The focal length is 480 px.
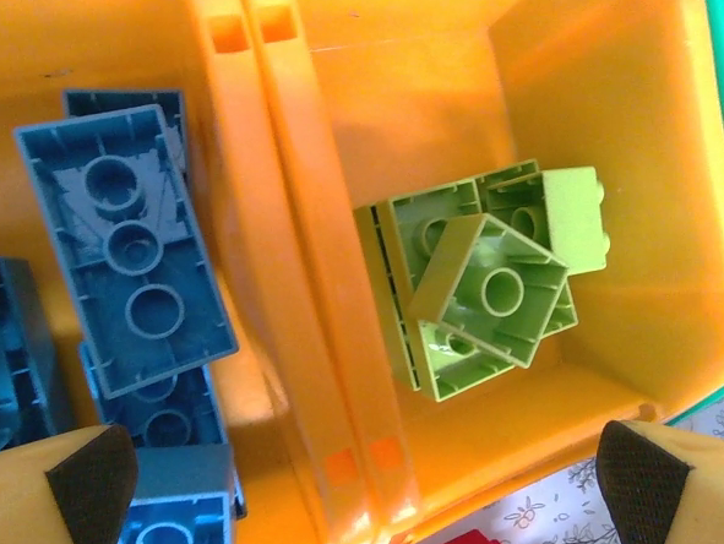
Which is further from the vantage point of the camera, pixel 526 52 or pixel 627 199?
pixel 526 52

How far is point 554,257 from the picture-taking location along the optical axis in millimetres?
130

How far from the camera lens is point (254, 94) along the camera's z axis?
0.092 metres

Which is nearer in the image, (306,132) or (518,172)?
(306,132)

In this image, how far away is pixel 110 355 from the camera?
110mm

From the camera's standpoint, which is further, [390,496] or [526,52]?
[526,52]

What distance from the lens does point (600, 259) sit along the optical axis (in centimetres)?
14.3

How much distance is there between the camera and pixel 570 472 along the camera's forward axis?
0.209m

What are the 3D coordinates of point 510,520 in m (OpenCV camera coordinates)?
(0.062, 0.104, 0.200)

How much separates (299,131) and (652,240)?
0.393 feet

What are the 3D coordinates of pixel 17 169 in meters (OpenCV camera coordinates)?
(-0.106, -0.031, 0.144)

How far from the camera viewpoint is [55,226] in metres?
0.105

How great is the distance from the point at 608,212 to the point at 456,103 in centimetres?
7.0

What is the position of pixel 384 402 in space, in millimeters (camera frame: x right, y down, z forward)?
(5, 27, 99)

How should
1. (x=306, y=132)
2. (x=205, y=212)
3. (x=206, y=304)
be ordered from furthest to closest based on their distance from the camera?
1. (x=205, y=212)
2. (x=206, y=304)
3. (x=306, y=132)

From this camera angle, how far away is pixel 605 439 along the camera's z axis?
0.092 metres

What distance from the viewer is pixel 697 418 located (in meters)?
0.231

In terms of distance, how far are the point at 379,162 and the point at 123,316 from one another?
10.5cm

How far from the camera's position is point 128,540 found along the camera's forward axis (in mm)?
114

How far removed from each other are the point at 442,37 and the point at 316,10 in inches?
2.45

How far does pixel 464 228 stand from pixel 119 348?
0.299 feet

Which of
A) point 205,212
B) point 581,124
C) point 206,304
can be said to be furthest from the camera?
point 581,124

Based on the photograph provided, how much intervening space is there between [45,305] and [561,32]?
18.9cm
